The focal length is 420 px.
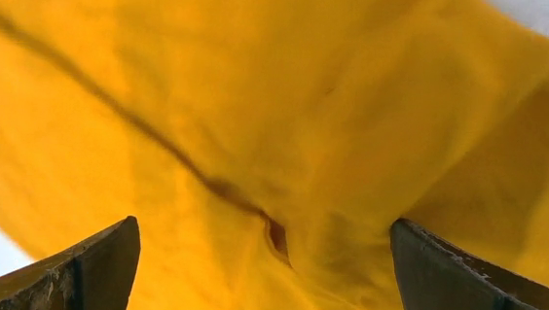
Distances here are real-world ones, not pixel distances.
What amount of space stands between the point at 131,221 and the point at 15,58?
0.374ft

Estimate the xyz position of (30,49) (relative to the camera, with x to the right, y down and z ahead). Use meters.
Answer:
(-0.110, -0.048, 0.191)

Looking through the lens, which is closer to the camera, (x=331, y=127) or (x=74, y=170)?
(x=331, y=127)

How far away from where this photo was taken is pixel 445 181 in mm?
137

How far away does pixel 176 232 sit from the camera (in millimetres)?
189

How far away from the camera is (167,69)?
0.166 meters

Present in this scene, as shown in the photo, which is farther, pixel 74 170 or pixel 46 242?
pixel 46 242

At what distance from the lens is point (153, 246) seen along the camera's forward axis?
0.650ft

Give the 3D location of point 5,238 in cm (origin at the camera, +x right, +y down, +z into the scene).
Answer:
(-15.8, 4.9, 24.4)

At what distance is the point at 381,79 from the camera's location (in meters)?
0.135

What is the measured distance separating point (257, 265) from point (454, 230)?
7.9 centimetres

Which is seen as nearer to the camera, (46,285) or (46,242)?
(46,285)

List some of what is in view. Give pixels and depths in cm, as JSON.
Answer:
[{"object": "creased orange cloth", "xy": [252, 80], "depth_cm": 15.3}]

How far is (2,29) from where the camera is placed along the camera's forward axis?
7.63 inches

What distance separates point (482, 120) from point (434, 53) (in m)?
0.025

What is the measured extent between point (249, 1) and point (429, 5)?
0.192ft

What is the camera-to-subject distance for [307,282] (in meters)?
0.166

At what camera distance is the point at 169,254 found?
0.641ft
